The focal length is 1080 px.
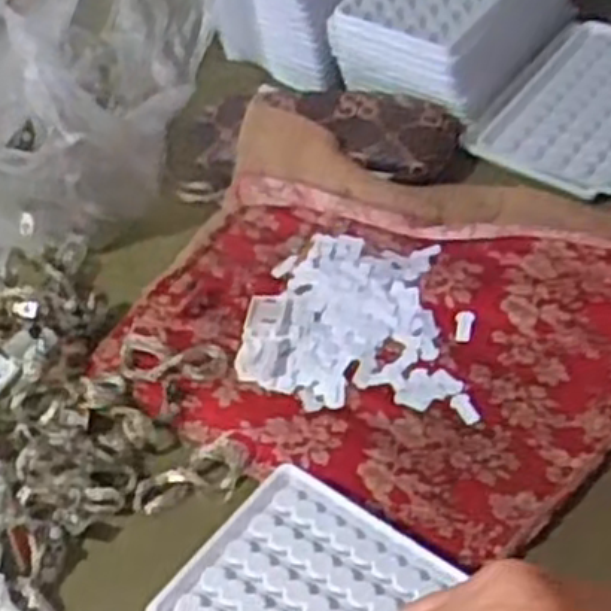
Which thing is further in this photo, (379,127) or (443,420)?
(379,127)

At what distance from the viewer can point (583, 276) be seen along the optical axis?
1.824 ft

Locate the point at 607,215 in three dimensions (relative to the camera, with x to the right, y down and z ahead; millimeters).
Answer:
(165, -49, 587)

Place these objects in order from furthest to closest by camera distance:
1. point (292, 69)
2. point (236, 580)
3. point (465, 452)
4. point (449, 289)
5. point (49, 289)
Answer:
point (292, 69), point (49, 289), point (449, 289), point (465, 452), point (236, 580)

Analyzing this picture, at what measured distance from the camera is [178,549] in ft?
1.670

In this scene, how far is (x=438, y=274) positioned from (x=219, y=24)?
0.256m

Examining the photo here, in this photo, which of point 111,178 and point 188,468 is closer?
point 188,468

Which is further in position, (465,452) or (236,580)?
(465,452)

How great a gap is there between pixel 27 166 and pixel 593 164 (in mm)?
314

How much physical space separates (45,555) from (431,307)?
230mm

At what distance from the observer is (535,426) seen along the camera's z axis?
1.669 feet

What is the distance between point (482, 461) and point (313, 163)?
21.0cm

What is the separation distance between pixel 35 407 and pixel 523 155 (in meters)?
0.312

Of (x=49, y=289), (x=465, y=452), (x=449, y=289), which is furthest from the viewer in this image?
(x=49, y=289)

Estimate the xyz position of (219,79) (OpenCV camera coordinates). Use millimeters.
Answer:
(-56, -150, 738)

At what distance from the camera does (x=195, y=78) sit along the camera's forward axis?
0.722 m

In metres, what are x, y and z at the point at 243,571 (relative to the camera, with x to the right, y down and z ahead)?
(-0.027, 0.116, 0.463)

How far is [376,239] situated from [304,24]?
15.5 cm

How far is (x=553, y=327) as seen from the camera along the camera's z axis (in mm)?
544

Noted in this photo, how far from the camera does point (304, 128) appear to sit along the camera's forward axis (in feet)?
2.057

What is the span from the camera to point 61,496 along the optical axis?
531 mm

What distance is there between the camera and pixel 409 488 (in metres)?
0.499

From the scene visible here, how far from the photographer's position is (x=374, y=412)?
532 mm
